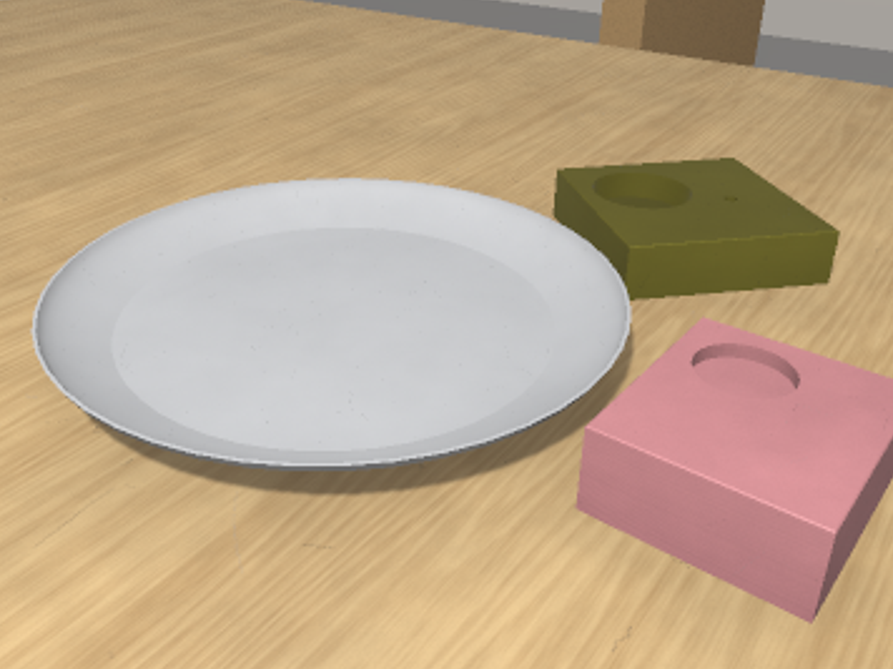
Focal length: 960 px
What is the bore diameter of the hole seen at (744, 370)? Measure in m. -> ~0.03 m
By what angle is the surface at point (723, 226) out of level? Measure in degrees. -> ~1 deg
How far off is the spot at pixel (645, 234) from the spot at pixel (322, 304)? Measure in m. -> ~0.15 m
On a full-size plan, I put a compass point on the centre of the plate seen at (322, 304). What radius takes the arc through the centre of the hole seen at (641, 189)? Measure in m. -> ~0.18 m
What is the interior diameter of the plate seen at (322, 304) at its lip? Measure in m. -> ~0.24 m
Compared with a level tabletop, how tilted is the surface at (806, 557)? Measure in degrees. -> ~90 deg
